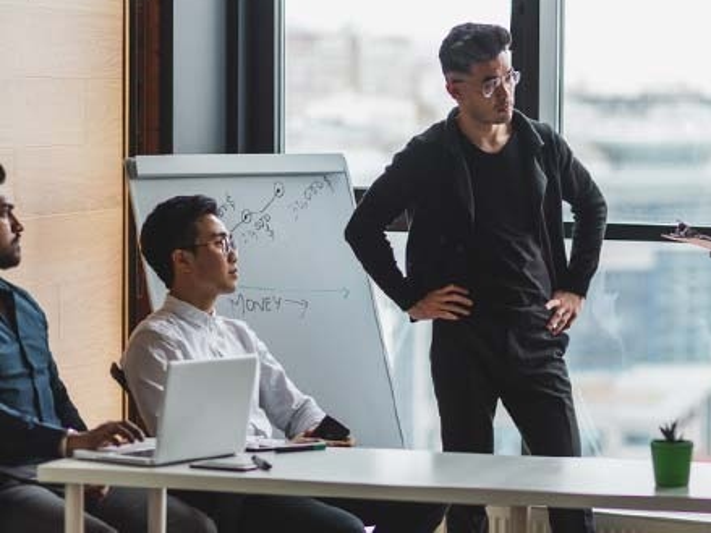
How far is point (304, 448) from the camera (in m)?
5.01
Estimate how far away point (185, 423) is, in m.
4.64
